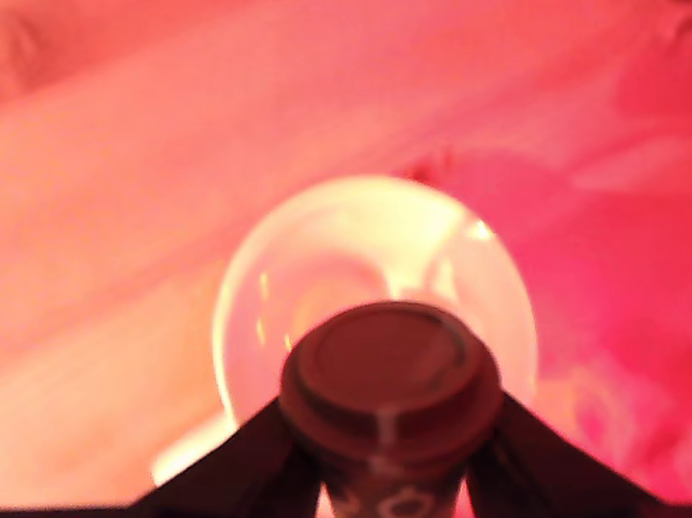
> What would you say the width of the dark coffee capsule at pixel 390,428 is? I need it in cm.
About 2.9 cm.
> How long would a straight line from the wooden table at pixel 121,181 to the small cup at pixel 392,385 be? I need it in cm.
About 19.2 cm.
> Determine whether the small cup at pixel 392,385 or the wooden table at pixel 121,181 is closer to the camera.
The small cup.
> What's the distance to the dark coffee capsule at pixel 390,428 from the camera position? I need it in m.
About 0.085 m.
